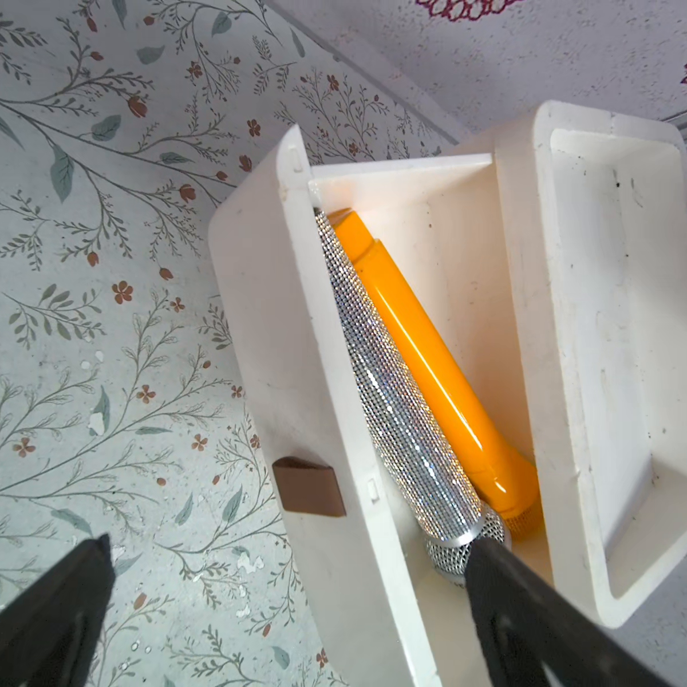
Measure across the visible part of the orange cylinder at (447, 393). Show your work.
True size ≈ 22.0 cm
Endpoints: (329, 220), (536, 524)
Size in the image = √((536 - 329)² + (524 - 220)²) = 368 px
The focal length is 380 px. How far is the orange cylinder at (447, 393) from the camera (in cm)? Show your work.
Distance from the camera = focal length · true size / size in the image = 380 · 22.0 / 368 = 22.7 cm
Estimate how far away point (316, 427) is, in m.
0.162
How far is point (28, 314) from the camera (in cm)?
27.0
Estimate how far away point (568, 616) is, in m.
0.066
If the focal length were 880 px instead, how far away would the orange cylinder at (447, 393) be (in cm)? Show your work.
Distance from the camera = focal length · true size / size in the image = 880 · 22.0 / 368 = 52.6 cm
